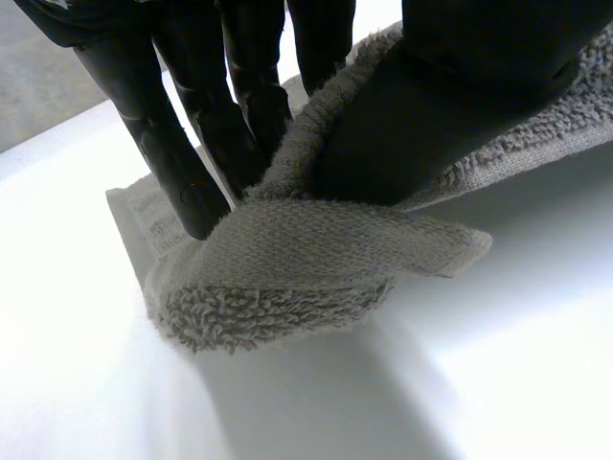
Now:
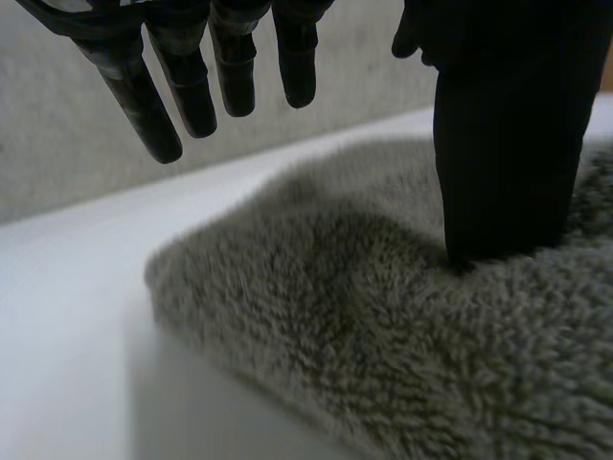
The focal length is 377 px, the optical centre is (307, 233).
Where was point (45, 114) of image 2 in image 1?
out of view
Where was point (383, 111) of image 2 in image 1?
out of view
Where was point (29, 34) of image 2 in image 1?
out of view
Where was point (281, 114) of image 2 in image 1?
out of view
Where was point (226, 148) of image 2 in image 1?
out of view
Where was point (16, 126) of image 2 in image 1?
out of view
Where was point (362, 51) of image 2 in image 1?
out of view
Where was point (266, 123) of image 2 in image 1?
out of view
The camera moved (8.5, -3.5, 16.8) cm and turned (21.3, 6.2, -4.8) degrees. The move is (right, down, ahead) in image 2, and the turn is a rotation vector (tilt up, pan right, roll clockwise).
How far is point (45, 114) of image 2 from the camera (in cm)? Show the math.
In image 1: out of view, so can't triangulate
Depth by eye ≈ 51.3 cm
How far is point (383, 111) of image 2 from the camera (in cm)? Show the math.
In image 1: out of view, so can't triangulate
Depth by eye ≈ 77.6 cm
